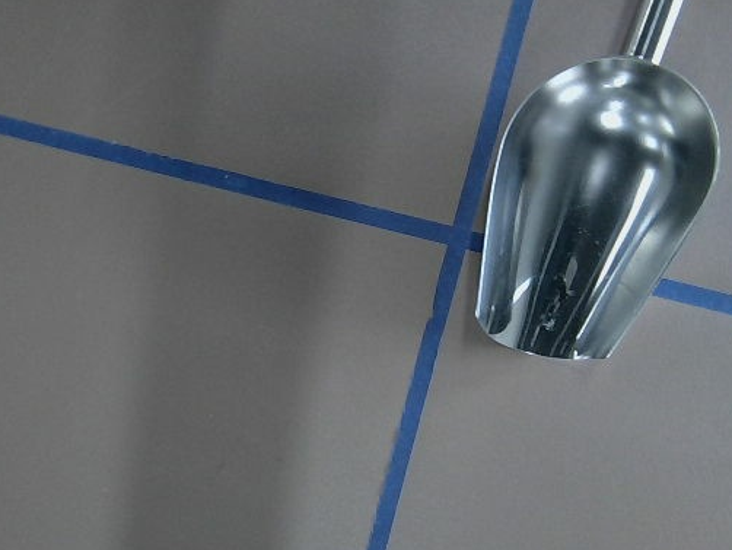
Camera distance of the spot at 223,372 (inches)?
14.2
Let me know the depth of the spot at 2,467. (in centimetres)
36.7
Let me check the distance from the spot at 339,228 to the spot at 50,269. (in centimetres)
15.7
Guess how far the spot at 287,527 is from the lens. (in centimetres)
36.4
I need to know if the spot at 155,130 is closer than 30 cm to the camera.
No
